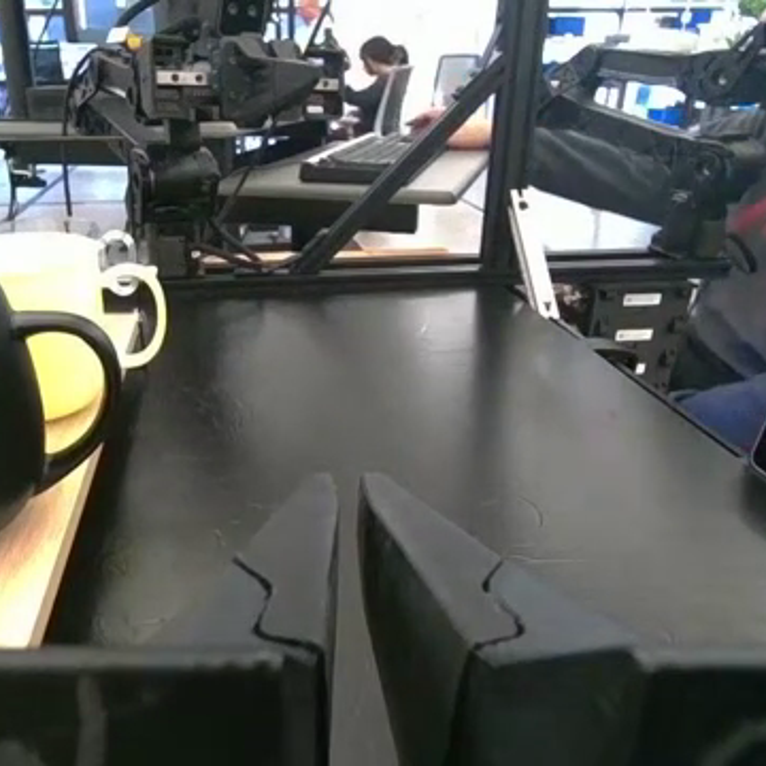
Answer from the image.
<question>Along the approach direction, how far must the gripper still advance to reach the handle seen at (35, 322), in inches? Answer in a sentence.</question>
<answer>Measured along the approach axis, the fingertips are short of the handle seen at (35, 322) by 7.0 in.</answer>
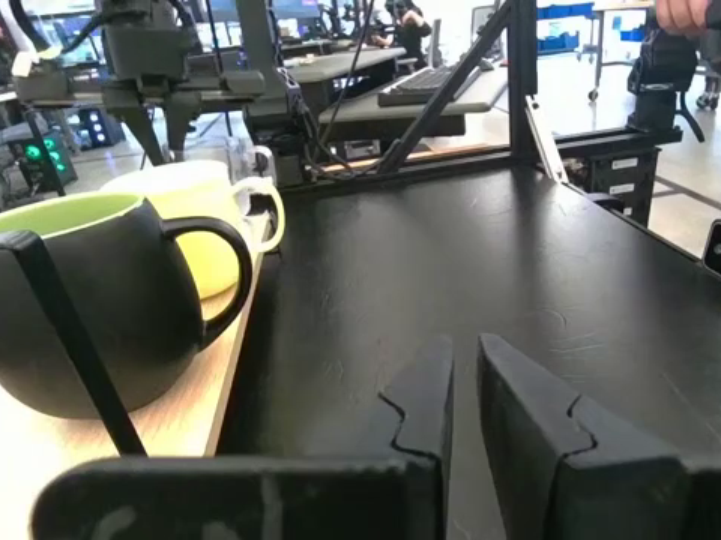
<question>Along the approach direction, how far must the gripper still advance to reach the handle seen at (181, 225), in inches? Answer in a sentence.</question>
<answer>Measured along the approach axis, the fingertips are short of the handle seen at (181, 225) by 6.6 in.</answer>
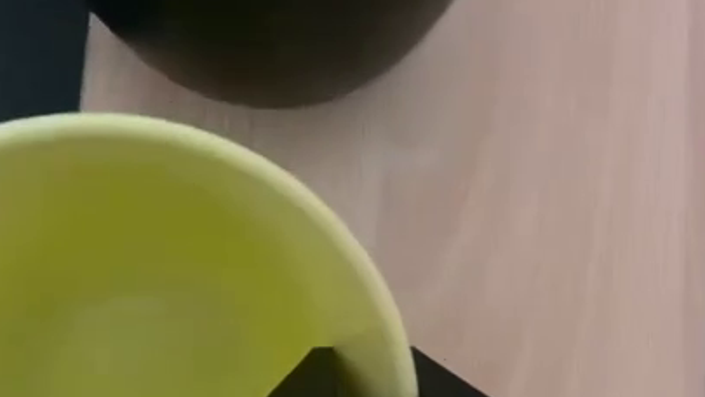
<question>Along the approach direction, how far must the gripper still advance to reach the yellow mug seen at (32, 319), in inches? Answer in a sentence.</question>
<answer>Measured along the approach axis, the fingertips are short of the yellow mug seen at (32, 319) by 0.5 in.</answer>
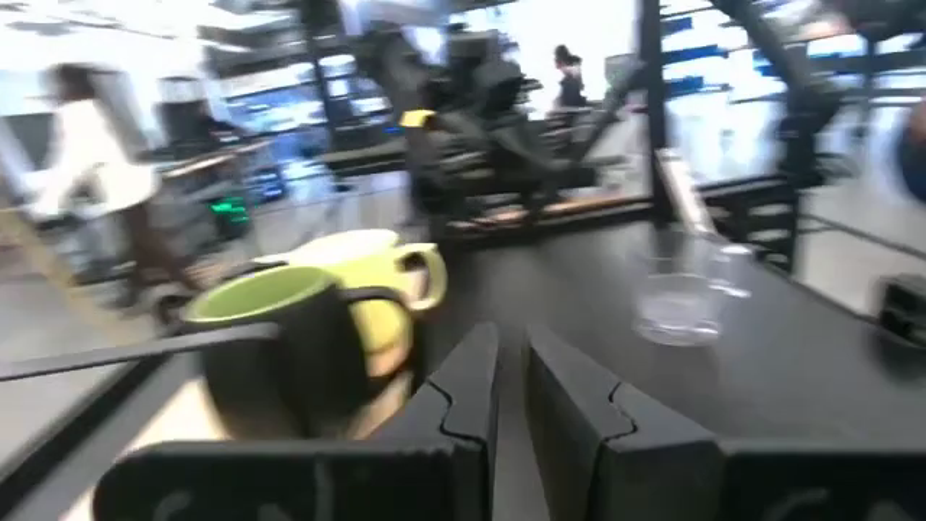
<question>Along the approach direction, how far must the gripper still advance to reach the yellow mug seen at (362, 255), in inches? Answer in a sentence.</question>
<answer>Measured along the approach axis, the fingertips are short of the yellow mug seen at (362, 255) by 10.7 in.</answer>
